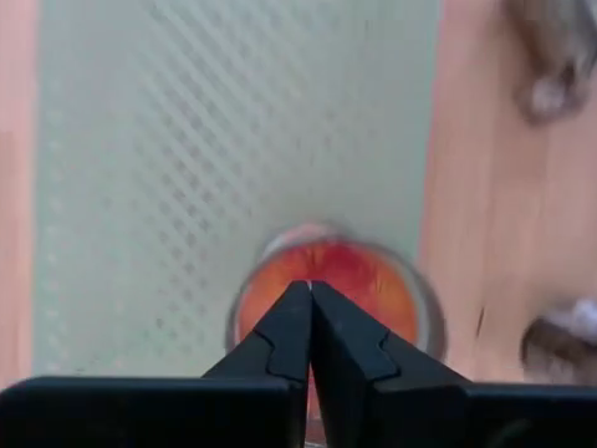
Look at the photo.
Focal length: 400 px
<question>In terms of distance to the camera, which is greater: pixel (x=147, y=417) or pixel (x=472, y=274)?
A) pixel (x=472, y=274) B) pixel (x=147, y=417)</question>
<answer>A) pixel (x=472, y=274)</answer>
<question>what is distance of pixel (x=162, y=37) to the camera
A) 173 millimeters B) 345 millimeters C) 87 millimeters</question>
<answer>B) 345 millimeters</answer>
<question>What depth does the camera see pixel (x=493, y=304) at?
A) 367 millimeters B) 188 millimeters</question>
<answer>A) 367 millimeters</answer>
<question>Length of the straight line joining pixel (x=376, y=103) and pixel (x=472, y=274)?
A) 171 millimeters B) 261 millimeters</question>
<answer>A) 171 millimeters</answer>
